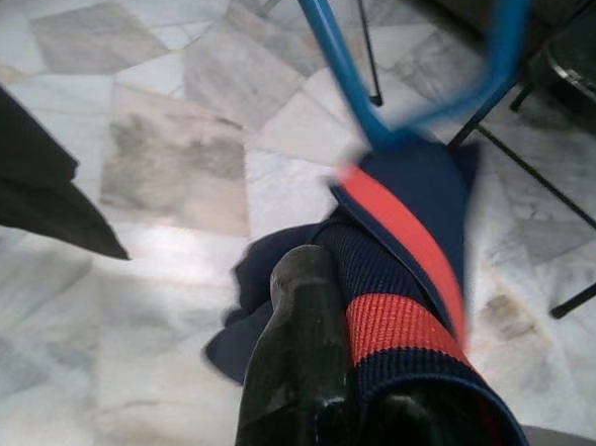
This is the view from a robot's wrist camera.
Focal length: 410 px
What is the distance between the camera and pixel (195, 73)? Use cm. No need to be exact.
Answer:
approx. 108cm
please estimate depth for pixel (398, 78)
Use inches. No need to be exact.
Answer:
approx. 47in
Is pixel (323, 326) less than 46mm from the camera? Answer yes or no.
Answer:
no
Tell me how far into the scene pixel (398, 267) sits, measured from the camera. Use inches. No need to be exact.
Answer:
approx. 3in
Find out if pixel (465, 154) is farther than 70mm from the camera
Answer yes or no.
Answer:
yes
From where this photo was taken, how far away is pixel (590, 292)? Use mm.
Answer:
approx. 850mm
